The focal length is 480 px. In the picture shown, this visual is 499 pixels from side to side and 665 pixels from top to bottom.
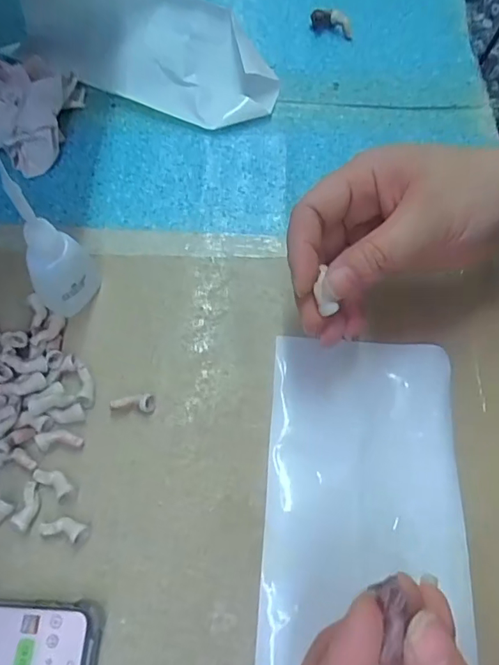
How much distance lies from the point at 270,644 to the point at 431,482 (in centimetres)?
11.2

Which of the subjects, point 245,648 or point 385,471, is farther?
point 385,471

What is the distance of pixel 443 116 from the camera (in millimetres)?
361

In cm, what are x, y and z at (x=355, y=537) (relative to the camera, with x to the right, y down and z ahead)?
(5.2, 10.1, 23.5)

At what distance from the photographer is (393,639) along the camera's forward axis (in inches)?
5.57

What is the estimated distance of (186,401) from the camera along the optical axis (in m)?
0.261

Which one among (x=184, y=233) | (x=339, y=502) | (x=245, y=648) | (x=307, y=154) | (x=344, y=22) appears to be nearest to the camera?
(x=245, y=648)

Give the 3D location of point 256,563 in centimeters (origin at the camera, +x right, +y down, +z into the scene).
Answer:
(0.3, 11.1, 22.9)

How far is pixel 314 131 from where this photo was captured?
13.86 inches

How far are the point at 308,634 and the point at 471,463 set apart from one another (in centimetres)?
12.1

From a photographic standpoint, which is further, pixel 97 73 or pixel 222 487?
pixel 97 73

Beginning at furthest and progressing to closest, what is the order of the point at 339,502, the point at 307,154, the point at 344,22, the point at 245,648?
the point at 344,22 → the point at 307,154 → the point at 339,502 → the point at 245,648

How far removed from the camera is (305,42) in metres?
0.395

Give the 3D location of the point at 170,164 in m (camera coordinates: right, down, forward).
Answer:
(-0.055, -0.118, 0.335)

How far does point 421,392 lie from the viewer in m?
0.267

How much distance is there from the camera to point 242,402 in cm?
26.2

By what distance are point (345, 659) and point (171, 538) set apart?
11.5cm

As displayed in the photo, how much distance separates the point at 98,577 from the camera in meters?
0.222

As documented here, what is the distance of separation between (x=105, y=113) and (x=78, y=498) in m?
0.274

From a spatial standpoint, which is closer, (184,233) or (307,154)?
(184,233)

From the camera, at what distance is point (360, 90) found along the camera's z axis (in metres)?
0.370

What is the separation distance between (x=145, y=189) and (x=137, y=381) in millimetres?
139

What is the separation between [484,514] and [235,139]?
284mm
